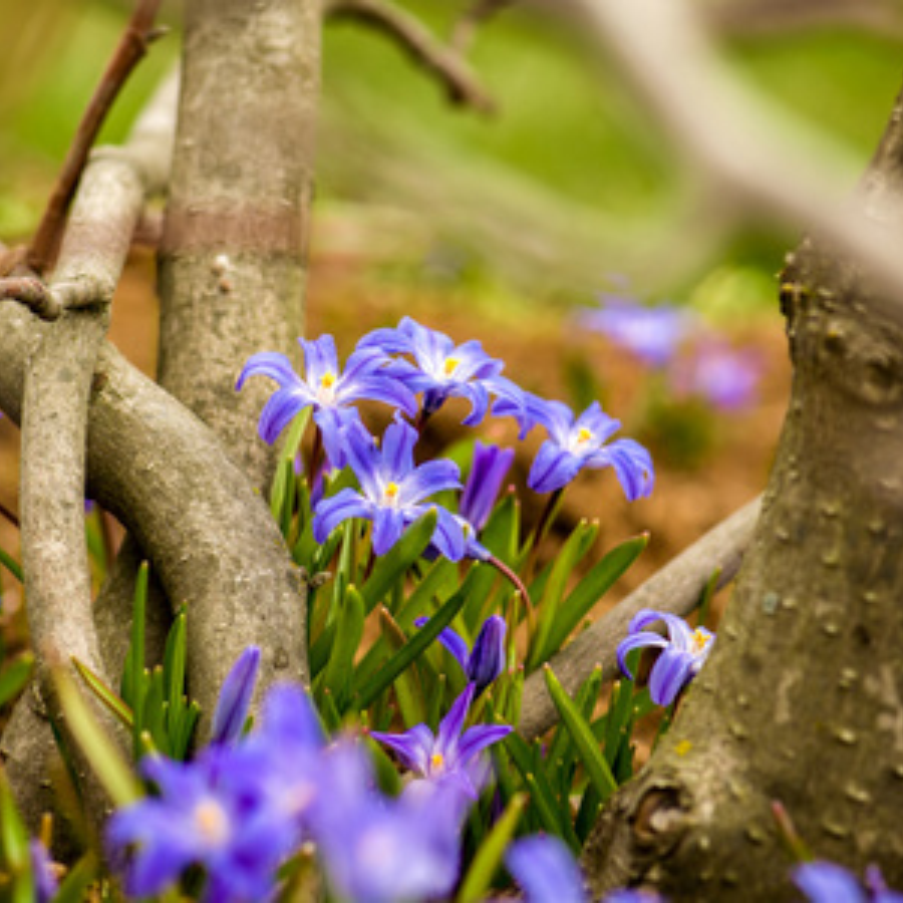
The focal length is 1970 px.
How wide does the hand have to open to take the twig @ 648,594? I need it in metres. Somewhere near 0.012 metres.
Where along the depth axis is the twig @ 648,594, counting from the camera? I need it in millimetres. 412 millimetres from the camera.
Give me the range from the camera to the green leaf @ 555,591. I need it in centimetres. 40.5 centimetres from the camera.
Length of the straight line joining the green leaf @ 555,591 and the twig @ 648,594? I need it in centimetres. Roughly 2.1 centimetres.
